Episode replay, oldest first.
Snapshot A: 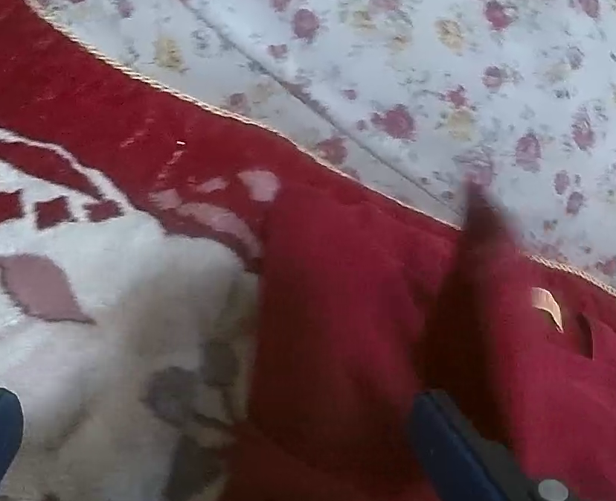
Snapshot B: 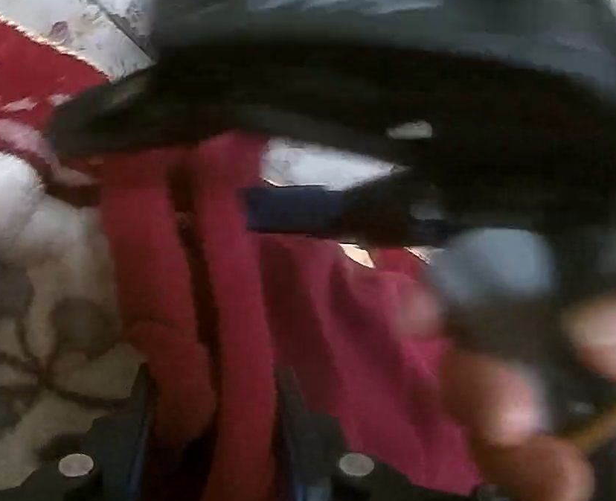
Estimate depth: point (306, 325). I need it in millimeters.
206
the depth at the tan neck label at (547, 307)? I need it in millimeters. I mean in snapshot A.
298
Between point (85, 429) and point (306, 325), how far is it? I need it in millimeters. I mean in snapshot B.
109
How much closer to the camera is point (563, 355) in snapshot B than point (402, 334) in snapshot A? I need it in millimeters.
97
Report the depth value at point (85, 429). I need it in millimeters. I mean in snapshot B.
127
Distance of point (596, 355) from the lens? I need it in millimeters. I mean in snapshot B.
83
